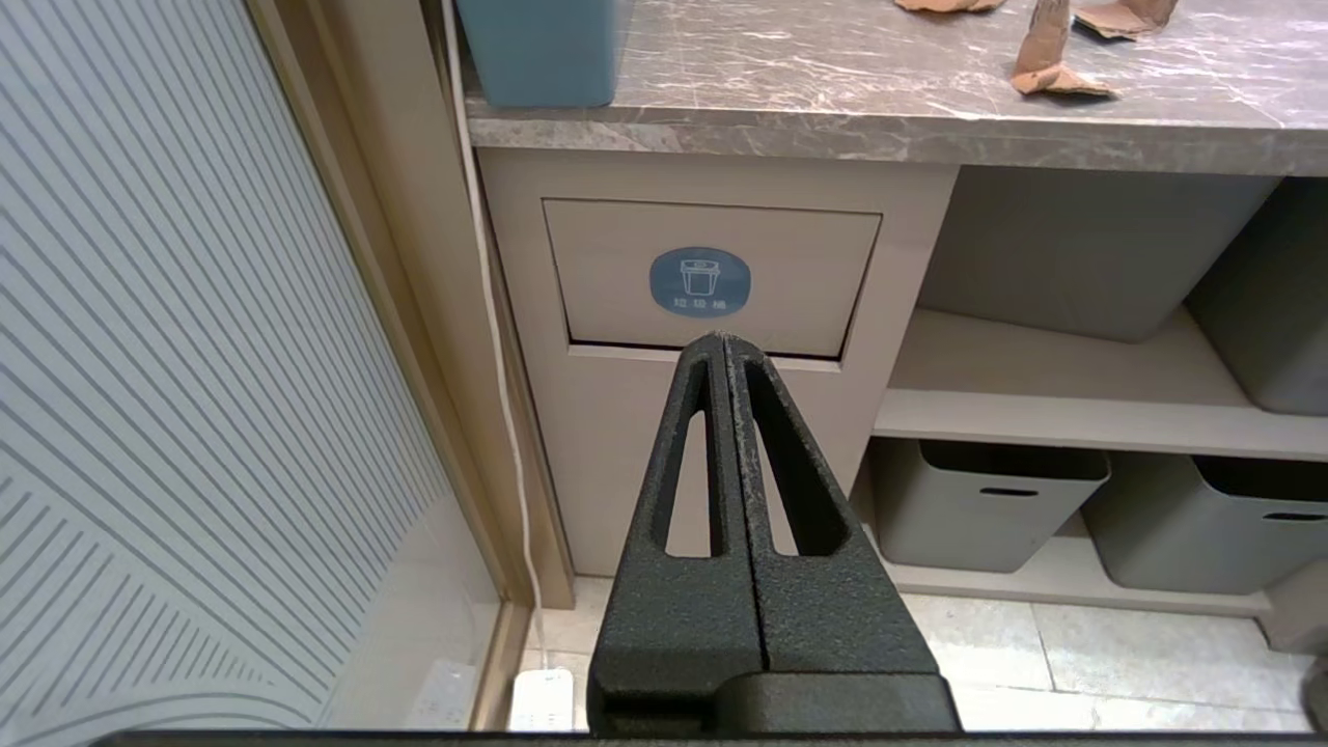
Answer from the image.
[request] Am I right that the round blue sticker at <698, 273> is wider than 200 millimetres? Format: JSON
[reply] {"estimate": false}
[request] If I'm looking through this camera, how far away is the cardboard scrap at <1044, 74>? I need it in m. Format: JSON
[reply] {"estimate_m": 0.51}
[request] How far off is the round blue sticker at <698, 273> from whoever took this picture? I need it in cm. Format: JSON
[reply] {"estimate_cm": 67}
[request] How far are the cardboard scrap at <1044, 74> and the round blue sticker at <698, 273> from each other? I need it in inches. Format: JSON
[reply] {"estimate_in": 13}
